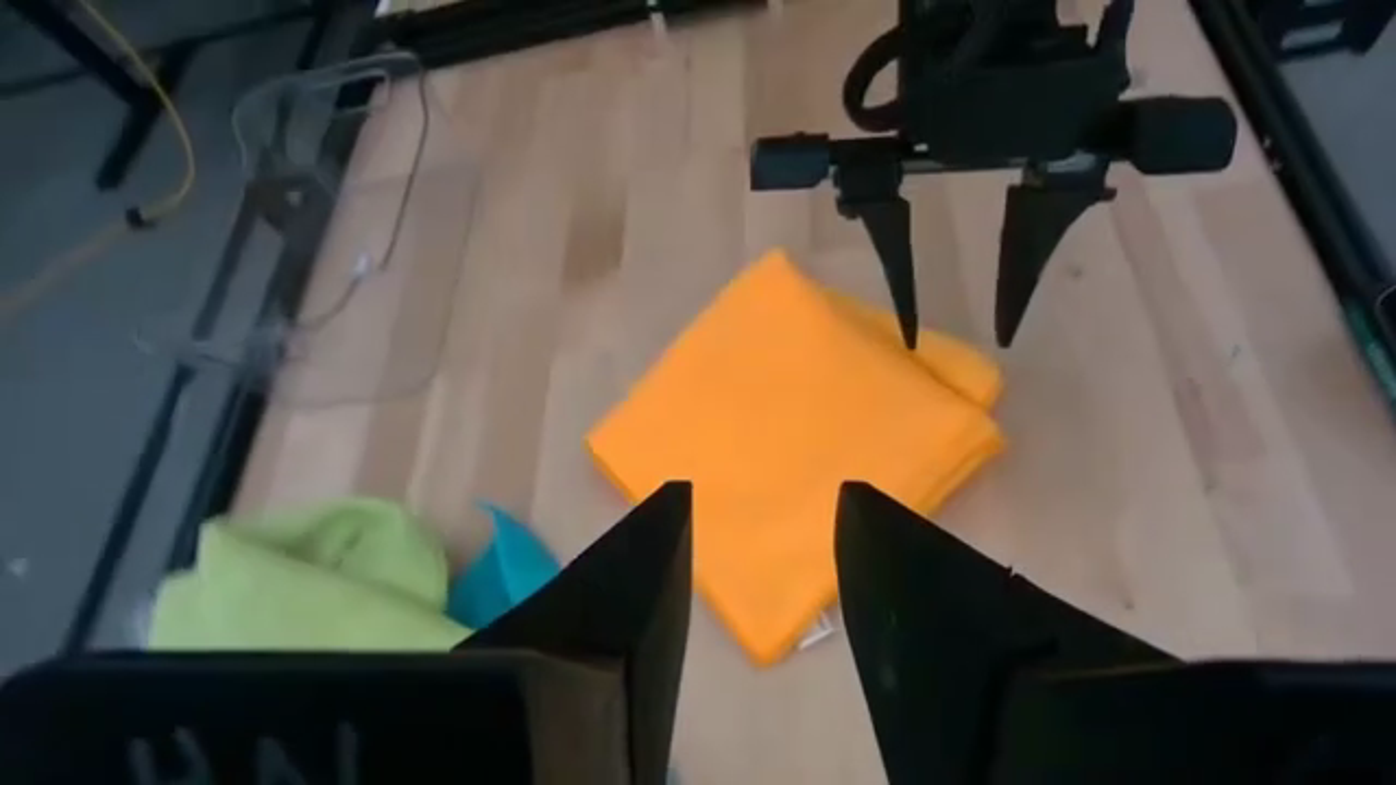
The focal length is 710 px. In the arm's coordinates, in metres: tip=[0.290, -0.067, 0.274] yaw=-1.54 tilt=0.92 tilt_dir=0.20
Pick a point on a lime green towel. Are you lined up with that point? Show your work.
Lime green towel: at (317, 578)
Where the gripper would land if lowered straight down: (856, 735)
Offset right in the picture ≈ -0.275 m
Offset up in the picture ≈ 0.076 m
Picture right, in the arm's axes = (cos(yaw), sin(yaw)) = (cos(-1.54), sin(-1.54)) = (0.031, -1.000)
Picture up, in the arm's axes = (-sin(yaw), cos(yaw)) = (1.000, 0.031)
Move = offset right × picture right + offset up × picture up = -0.275 × (0.031, -1.000) + 0.076 × (1.000, 0.031) = (0.067, 0.277) m
Goal = tip + move = (0.290, -0.067) + (0.067, 0.277) = (0.357, 0.210) m
Length of the move = √(0.067² + 0.277²) = 0.285 m
Lined up (within 0.02 m)? 0.285 ≥ 0.02, so no
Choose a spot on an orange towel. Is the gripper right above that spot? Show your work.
Orange towel: at (788, 404)
Where the gripper would land if lowered straight down: (856, 735)
Offset right in the picture ≈ -0.018 m
Offset up in the picture ≈ 0.175 m
Picture right, in the arm's axes = (cos(yaw), sin(yaw)) = (cos(-1.54), sin(-1.54)) = (0.031, -1.000)
Picture up, in the arm's axes = (-sin(yaw), cos(yaw)) = (1.000, 0.031)
Move = offset right × picture right + offset up × picture up = -0.018 × (0.031, -1.000) + 0.175 × (1.000, 0.031) = (0.174, 0.023) m
Goal = tip + move = (0.290, -0.067) + (0.174, 0.023) = (0.464, -0.044) m
Length of the move = √(0.174² + 0.023²) = 0.176 m
Lined up (within 0.02 m)? 0.176 ≥ 0.02, so no
